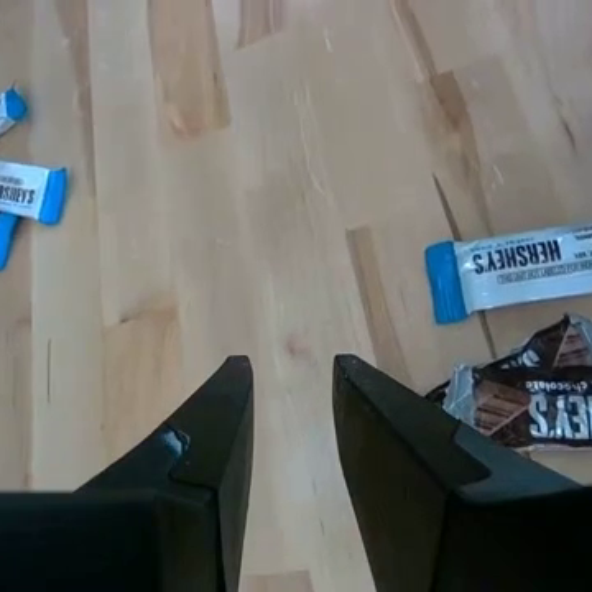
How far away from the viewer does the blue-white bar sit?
Approx. 19.5 centimetres
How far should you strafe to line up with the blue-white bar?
10.6 centimetres right
